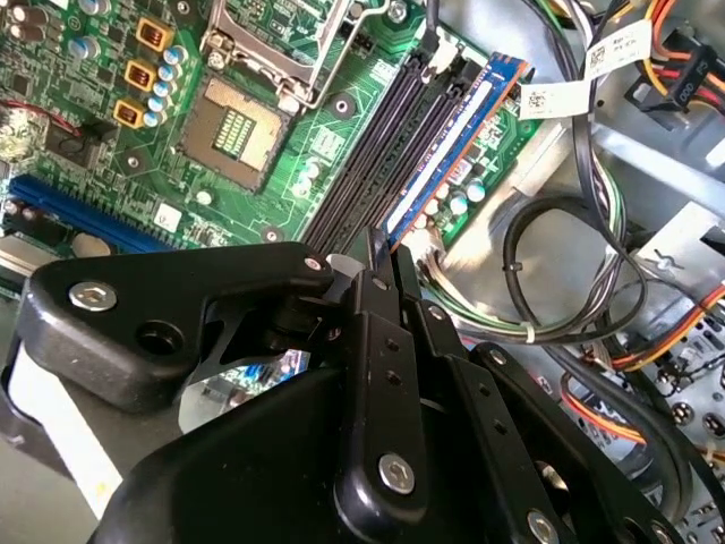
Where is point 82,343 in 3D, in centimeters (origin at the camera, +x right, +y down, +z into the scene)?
(-3.9, 1.0, 6.3)

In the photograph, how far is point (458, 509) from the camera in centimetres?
7.0

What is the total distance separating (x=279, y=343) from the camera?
0.11m

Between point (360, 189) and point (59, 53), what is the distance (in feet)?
0.48

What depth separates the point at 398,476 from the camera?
62mm

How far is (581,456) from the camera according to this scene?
0.291 ft

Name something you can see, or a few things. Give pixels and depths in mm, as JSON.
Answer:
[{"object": "ram", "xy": [453, 141], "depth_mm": 147}]

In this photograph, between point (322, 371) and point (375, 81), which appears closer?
point (322, 371)

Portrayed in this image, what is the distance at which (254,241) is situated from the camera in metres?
0.23

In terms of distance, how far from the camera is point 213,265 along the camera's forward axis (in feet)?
0.30

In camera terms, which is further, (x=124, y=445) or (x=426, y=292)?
(x=426, y=292)

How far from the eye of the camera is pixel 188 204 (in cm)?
22.7

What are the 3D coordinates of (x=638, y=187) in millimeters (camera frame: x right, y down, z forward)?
(135, -41, 217)

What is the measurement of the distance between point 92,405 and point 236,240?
17.7 cm

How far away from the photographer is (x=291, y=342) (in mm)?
109

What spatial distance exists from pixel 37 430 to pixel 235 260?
4.5 cm

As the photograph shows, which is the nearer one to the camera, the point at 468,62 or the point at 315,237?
the point at 468,62
